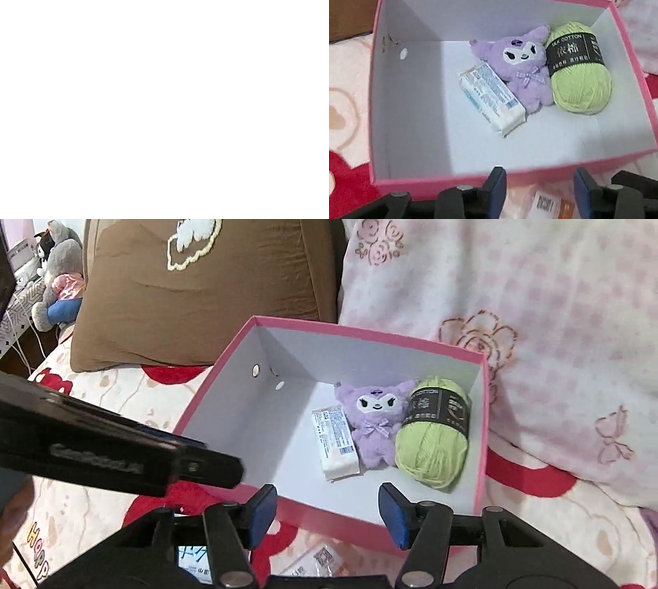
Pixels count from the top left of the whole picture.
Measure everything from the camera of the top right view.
Give an estimate of the overall length of the white tissue packet located at <492, 97>.
a. 3.6 inches
b. 1.9 inches
Answer: a. 3.6 inches
I'm curious how wide the white tissue packet located at <492, 97> is.
a. 1.8 inches
b. 5.3 inches
c. 3.1 inches
d. 9.2 inches
Answer: a. 1.8 inches
distance from camera to the white tissue packet located at <492, 97>?
a. 9.7 inches
b. 13.9 inches
c. 20.0 inches
Answer: b. 13.9 inches
How far apart are the green yarn ball located at <581, 73> and the purple plush toy located at <521, 69> in real space, point to point?
a. 2.0 inches
b. 2.9 inches
c. 1.5 inches
d. 4.1 inches
Answer: b. 2.9 inches
So how far is the white tissue packet located at <492, 97> from the pink box located at <631, 65>?
a. 6.7 inches
b. 12.9 inches
c. 24.6 inches
d. 3.5 inches
Answer: a. 6.7 inches
